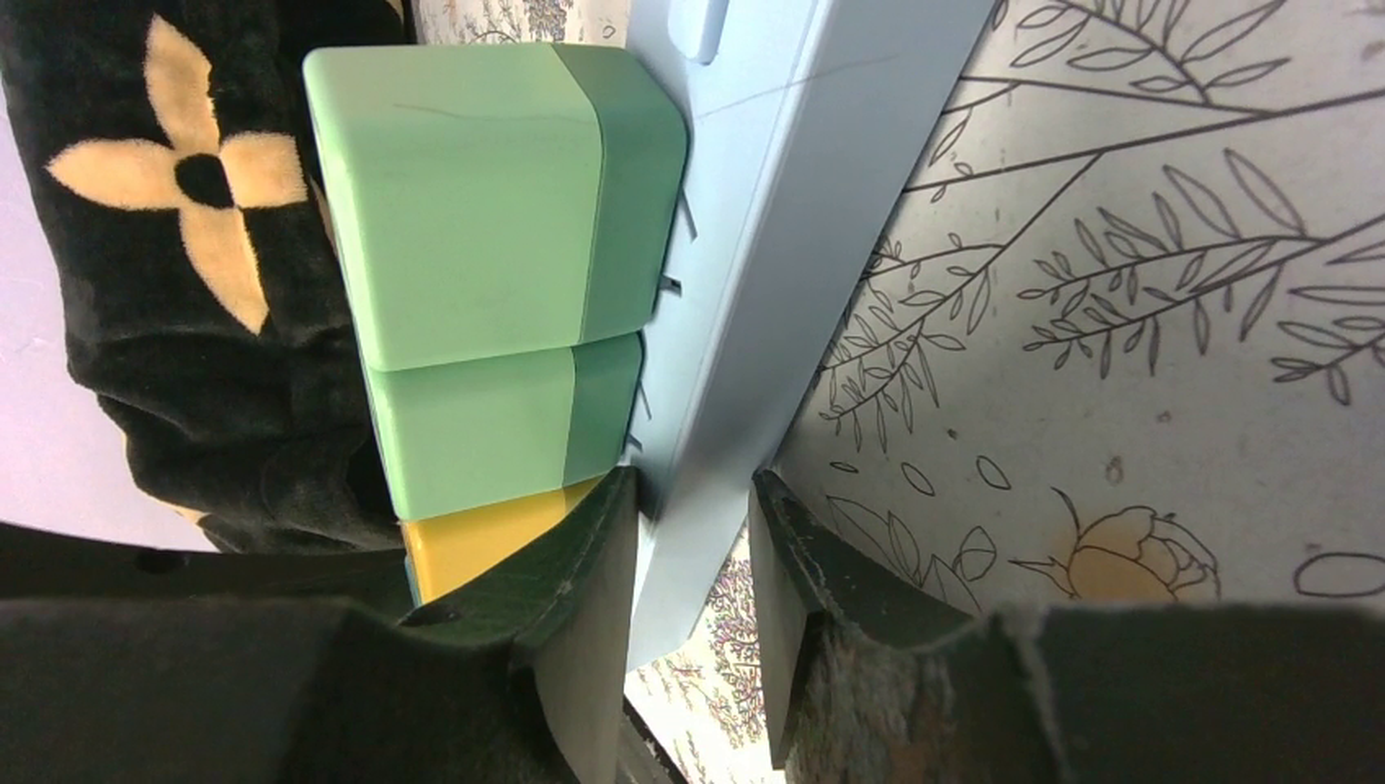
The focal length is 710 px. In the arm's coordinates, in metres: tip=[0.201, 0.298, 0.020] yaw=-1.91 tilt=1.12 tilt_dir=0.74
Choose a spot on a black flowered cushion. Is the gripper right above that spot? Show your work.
Black flowered cushion: at (151, 85)
Going straight down, the gripper lands at: (695, 486)
Gap right in the picture ≈ -0.333 m
Gap up in the picture ≈ 0.079 m
Picture right, in the arm's axes = (cos(yaw), sin(yaw)) = (cos(-1.91), sin(-1.91)) = (-0.333, -0.943)
Picture up, in the arm's axes = (-sin(yaw), cos(yaw)) = (0.943, -0.333)
Move = gap right × picture right + gap up × picture up = -0.333 × (-0.333, -0.943) + 0.079 × (0.943, -0.333) = (0.185, 0.288) m
Goal = tip + move = (0.201, 0.298) + (0.185, 0.288) = (0.386, 0.586) m
Distance to move = √(0.185² + 0.288²) = 0.342 m
Lined up (within 0.02 m)? 0.342 ≥ 0.02, so no
